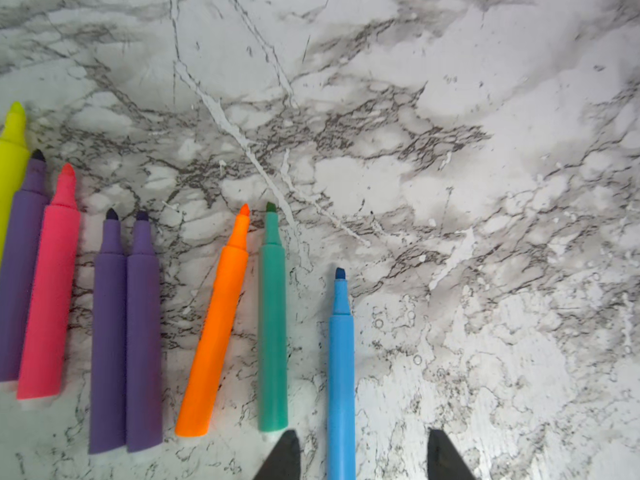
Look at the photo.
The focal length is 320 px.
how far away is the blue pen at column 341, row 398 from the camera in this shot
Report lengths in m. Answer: 0.170 m
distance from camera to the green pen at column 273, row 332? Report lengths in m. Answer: 0.179 m
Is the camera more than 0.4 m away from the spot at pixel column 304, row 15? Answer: no
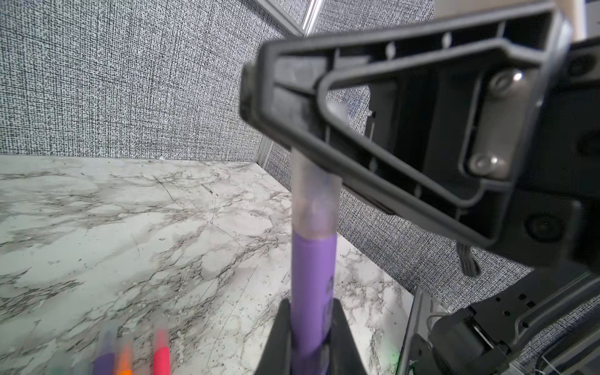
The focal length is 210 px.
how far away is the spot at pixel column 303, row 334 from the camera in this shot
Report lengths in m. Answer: 0.067 m
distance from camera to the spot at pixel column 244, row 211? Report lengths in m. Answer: 0.504 m
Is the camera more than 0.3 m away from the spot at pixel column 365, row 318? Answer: yes
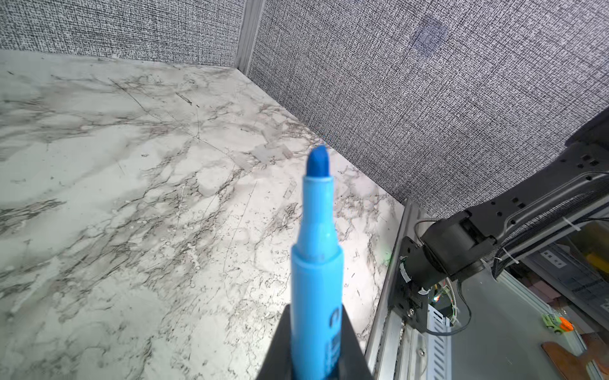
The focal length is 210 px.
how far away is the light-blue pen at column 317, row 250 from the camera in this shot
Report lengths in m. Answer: 0.056 m
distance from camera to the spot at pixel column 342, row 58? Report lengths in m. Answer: 0.623 m
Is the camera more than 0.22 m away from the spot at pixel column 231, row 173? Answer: yes
